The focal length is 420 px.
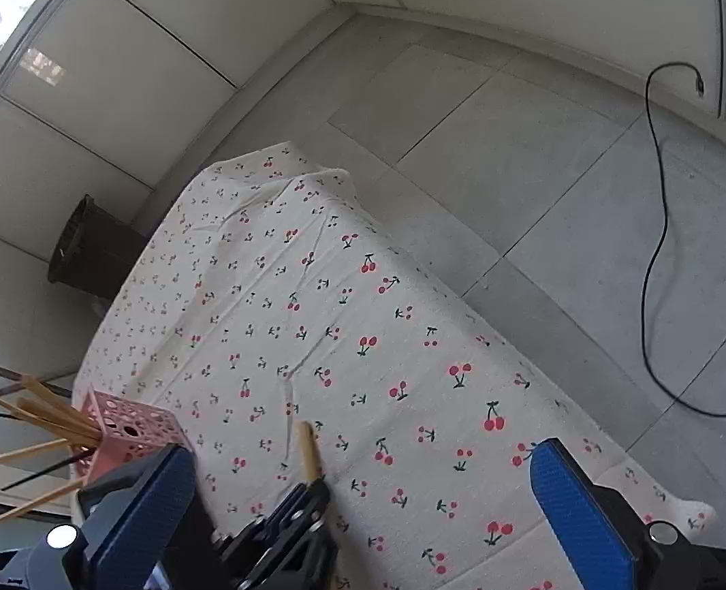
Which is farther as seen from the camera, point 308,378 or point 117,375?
point 117,375

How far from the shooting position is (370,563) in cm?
22.9

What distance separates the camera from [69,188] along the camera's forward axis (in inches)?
40.00

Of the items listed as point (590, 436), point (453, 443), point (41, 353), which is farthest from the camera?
point (41, 353)

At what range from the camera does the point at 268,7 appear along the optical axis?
1000mm

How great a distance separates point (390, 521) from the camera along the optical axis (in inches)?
9.26

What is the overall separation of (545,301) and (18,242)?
1.43 m

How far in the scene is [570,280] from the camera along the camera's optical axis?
0.49m

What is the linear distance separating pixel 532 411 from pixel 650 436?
282mm

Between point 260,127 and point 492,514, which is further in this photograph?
point 260,127

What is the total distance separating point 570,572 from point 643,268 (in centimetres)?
40.9

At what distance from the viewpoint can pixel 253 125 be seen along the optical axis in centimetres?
115.7

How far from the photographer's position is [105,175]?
1064 mm

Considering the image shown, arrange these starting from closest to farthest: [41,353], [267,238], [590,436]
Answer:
[590,436] → [267,238] → [41,353]

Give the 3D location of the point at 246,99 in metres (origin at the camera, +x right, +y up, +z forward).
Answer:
(-0.357, 0.612, 1.172)

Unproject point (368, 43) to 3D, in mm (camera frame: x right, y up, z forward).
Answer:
(16, 701, 1015)

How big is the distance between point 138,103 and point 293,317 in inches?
40.96

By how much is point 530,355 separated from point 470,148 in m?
0.37

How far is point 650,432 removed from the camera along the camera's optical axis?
36.8cm

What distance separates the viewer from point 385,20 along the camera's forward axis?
103.1 centimetres

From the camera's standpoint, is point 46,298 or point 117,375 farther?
point 46,298

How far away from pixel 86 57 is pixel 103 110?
0.17 m

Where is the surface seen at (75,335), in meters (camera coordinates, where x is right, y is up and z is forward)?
(-0.822, -0.098, 0.992)
